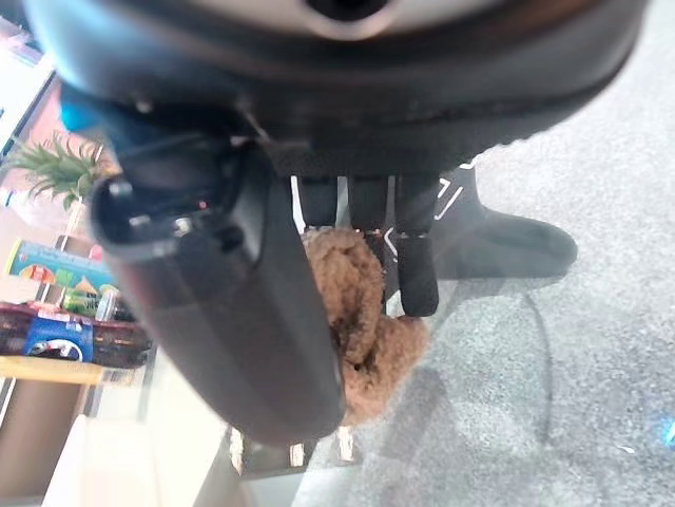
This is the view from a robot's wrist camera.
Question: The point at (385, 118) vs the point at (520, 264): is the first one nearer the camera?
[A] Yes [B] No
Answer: A

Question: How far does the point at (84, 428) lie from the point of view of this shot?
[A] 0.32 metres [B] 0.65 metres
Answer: A

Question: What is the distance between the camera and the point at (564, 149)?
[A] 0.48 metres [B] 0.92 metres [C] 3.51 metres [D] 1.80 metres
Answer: A

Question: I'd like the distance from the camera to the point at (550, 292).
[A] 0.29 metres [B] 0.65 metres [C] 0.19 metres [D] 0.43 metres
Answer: D

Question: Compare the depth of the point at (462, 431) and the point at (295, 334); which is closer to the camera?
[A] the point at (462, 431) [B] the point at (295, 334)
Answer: B

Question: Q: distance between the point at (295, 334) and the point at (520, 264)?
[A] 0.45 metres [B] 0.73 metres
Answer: A

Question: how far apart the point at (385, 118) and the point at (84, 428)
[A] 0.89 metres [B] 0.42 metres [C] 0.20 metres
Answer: B

